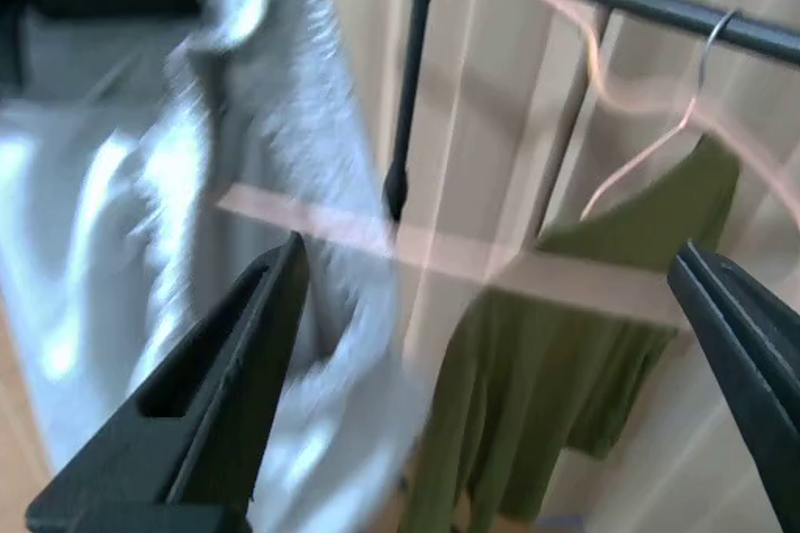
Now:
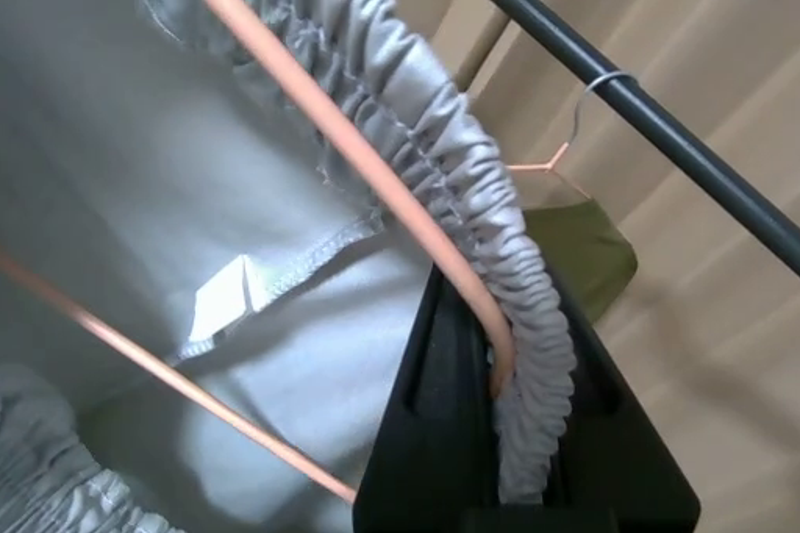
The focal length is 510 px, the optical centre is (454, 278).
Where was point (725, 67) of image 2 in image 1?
out of view
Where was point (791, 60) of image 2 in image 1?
out of view
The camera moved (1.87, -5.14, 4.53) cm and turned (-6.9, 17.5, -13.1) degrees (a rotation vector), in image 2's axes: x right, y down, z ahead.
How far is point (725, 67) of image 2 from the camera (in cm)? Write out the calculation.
Same point in image 1: out of view, so can't triangulate
Depth: about 51.3 cm
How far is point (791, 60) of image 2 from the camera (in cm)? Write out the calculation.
Same point in image 1: out of view, so can't triangulate
Depth: about 48.4 cm
